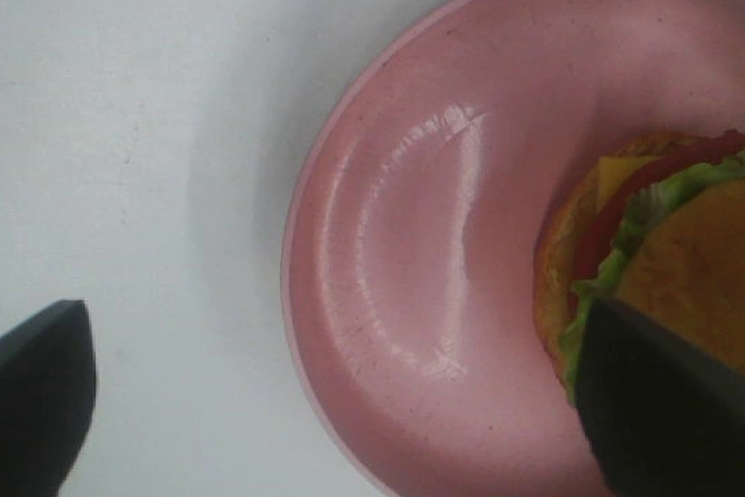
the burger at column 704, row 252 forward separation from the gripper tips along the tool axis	2.4 inches
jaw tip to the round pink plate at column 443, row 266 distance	5.7 inches
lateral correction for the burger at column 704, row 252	Right
